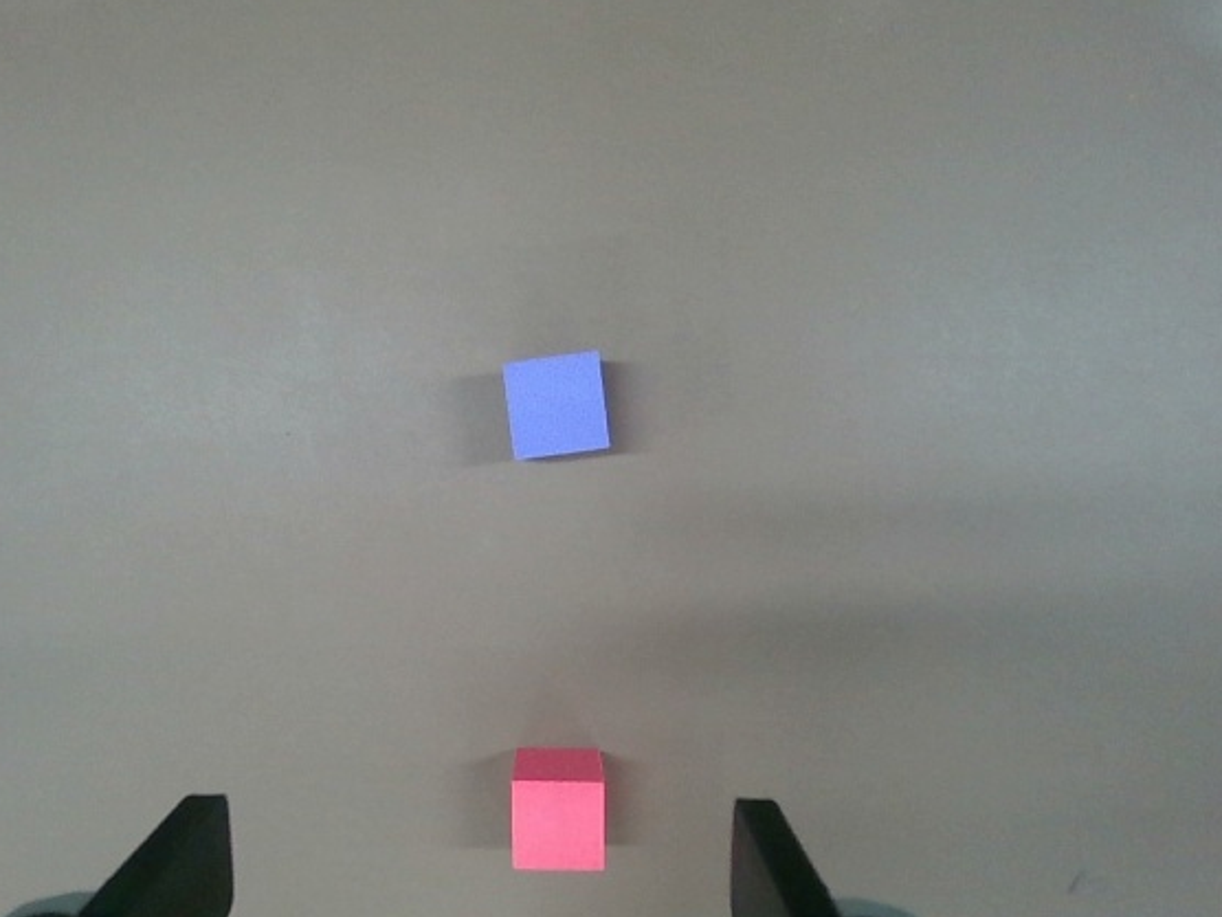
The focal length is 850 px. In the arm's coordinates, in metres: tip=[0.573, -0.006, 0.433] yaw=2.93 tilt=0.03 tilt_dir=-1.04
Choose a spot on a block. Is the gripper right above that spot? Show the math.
Block: pixel (559, 781)
Going straight down, the gripper lands at: (535, 575)
Gap right in the picture ≈ 0.015 m
Gap up in the picture ≈ -0.130 m
Picture right, in the arm's axes = (cos(yaw), sin(yaw)) = (cos(2.93), sin(2.93)) = (-0.978, 0.210)
Picture up, in the arm's axes = (-sin(yaw), cos(yaw)) = (-0.210, -0.978)
Move = gap right × picture right + gap up × picture up = 0.015 × (-0.978, 0.210) + (-0.130) × (-0.210, -0.978) = (0.013, 0.130) m
Target = tip + move = (0.573, -0.006) + (0.013, 0.130) = (0.586, 0.124) m
Distance to move = √(0.013² + 0.130²) = 0.131 m
Lined up (within 0.02 m)? 0.131 ≥ 0.02, so no
